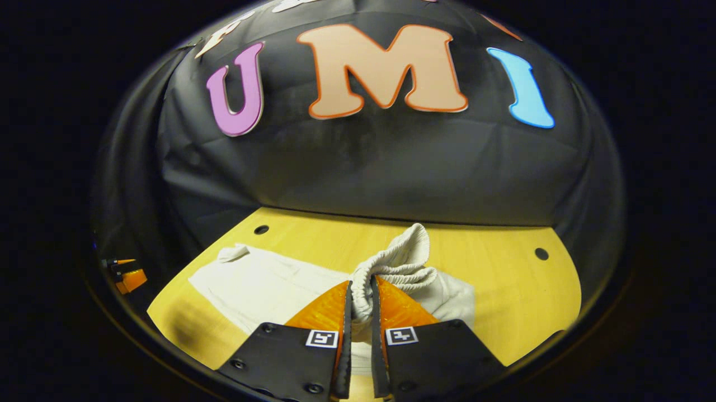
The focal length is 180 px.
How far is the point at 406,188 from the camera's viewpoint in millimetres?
417

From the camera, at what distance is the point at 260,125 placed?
341mm

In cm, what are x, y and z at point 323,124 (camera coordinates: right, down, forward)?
(-7.7, -19.8, 34.5)

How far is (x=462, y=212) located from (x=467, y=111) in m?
0.286

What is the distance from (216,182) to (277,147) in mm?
262

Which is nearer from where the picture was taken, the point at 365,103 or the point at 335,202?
the point at 365,103

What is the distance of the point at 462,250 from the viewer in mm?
376

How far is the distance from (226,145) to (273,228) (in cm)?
32.9

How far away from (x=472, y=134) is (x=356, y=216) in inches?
16.46

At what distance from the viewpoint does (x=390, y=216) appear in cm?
49.2

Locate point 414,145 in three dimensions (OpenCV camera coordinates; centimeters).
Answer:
(11.8, -14.5, 35.0)

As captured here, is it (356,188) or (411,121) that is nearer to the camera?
(411,121)

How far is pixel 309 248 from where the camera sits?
433mm

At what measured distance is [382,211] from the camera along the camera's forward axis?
48.3 centimetres

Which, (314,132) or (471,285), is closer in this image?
(471,285)

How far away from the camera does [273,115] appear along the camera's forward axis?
12.81 inches

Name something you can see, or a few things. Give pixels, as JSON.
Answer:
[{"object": "bunched waist", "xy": [399, 263]}]

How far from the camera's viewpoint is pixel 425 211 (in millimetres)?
447
